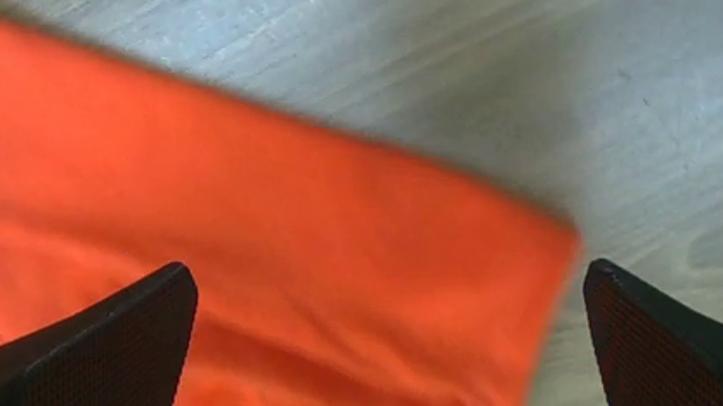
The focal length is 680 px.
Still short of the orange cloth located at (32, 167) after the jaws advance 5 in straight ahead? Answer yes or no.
No

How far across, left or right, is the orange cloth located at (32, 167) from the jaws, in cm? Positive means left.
12.6

